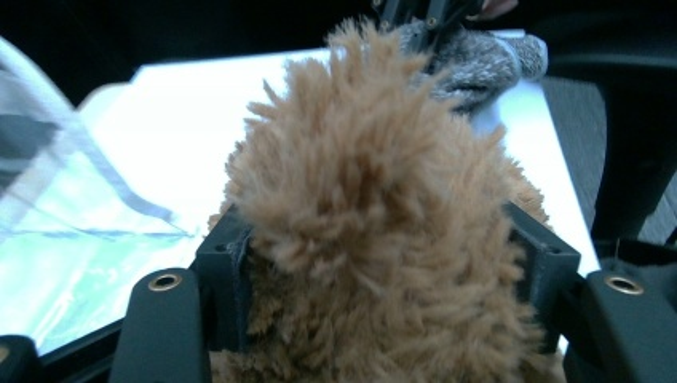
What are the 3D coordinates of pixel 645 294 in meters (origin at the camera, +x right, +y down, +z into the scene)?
(0.056, 0.019, 0.063)

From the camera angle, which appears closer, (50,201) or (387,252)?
(387,252)

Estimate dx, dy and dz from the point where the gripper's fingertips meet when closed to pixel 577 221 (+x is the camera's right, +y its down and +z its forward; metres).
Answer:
(0.160, 0.013, 0.131)

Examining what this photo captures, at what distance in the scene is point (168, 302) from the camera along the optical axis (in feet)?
0.204

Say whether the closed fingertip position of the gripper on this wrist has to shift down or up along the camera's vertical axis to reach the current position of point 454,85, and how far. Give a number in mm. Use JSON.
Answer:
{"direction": "up", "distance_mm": 77}

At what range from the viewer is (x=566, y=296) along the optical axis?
0.239 ft

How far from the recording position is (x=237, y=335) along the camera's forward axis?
7.6cm

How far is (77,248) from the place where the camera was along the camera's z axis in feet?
1.013

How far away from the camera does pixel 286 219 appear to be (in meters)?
0.079

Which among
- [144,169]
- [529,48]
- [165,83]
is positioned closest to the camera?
[529,48]

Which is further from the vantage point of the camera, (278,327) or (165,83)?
(165,83)

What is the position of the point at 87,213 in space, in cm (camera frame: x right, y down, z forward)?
(-24.1, 2.0, 32.9)

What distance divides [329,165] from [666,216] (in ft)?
3.821

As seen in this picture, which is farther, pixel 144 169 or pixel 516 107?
pixel 144 169

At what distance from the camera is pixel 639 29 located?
0.944 feet

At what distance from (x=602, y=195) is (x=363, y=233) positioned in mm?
466

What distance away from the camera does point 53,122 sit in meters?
0.181

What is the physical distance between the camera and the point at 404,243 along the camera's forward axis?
0.079 meters

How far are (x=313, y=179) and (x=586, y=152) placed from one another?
125.9 centimetres

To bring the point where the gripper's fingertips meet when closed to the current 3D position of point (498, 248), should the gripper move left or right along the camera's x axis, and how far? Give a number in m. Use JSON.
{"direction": "right", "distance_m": 0.028}

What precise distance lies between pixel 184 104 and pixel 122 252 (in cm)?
19.6

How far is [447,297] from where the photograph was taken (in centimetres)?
7.7

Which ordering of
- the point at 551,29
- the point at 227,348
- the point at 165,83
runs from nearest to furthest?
the point at 227,348 < the point at 551,29 < the point at 165,83

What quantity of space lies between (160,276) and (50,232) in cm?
34.6

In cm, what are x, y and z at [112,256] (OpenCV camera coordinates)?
(-19.5, 5.6, 29.6)

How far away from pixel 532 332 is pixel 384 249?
38 millimetres

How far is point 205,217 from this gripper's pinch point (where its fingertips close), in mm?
230
